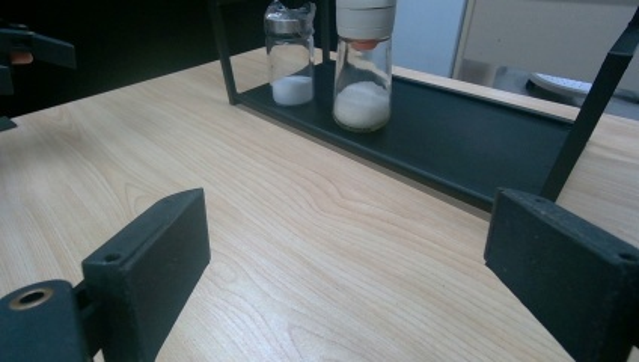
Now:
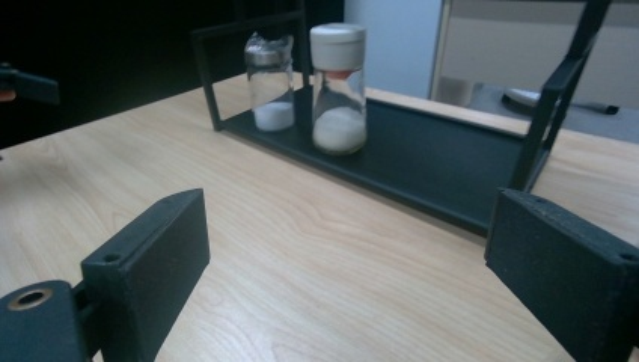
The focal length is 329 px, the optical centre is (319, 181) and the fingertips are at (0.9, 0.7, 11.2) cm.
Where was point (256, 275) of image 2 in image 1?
[272, 253]
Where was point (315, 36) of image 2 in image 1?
[341, 2]
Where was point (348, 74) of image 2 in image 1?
[375, 44]
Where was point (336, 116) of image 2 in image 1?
[359, 91]
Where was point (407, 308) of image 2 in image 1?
[433, 295]
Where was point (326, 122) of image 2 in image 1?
[348, 97]
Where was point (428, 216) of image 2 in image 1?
[456, 199]
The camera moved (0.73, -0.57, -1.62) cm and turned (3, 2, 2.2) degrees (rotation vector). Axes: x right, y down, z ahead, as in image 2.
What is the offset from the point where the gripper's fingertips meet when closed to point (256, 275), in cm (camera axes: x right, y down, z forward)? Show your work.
In image 1: (272, 253)
Lens distortion: small
Corrected for the turn = (272, 253) rotated by (-3, -2, -2.2) degrees = (263, 274)
Disparity in x = 263 - 256 = 7 px, too small to triangulate
Depth by eye: about 24.0 cm
Right of the camera = (x - centre x) * depth / focal length = (256 - 319) * 24.0 / 329 = -4.6 cm
Down from the camera = (y - centre y) * depth / focal length = (275 - 181) * 24.0 / 329 = 6.9 cm
Offset = (right, down, depth) - fingertips = (-4.6, 6.9, 24.0) - (0.9, 0.7, 11.2) = (-5.5, 6.2, 12.8) cm
Between the fingers? no
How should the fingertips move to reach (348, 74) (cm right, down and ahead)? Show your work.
In image 1: (375, 44)
Lens distortion: small
Corrected for the turn = (375, 44) rotated by (-3, -2, -2.2) degrees = (357, 63)
Disparity in y = 63 - 74 = -11 px
Pixels from centre = 63 - 181 = -118 px
Depth = (focal length * move down - pixels from centre * move ahead) / disparity = (329 * (-0.57) - (-118) * (-1.62)) / (-11) = (-187.53 - 191.16) / (-11) = -378.69 / (-11) = 34.4 cm
Right of the camera = (x - centre x) * depth / focal length = (348 - 319) * 34.4 / 329 = 3.0 cm
Down from the camera = (y - centre y) * depth / focal length = (74 - 181) * 34.4 / 329 = -11.2 cm
Offset = (right, down, depth) - fingertips = (3.0, -11.2, 34.4) - (0.9, 0.7, 11.2) = (2.1, -11.9, 23.2) cm
Between the fingers? no
